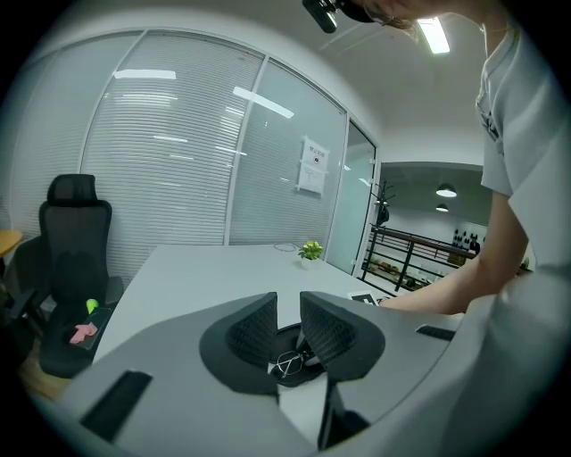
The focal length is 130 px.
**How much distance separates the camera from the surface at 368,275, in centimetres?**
Looks like 224.1 cm.

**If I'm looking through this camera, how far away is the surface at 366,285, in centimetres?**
60.5 cm from the camera.

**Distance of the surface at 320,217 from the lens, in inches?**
It's 52.7 in away.

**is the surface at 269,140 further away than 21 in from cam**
yes

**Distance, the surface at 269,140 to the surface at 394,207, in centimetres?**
I get 365.3 cm.

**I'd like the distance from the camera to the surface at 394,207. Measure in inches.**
I'd estimate 117.4 in.

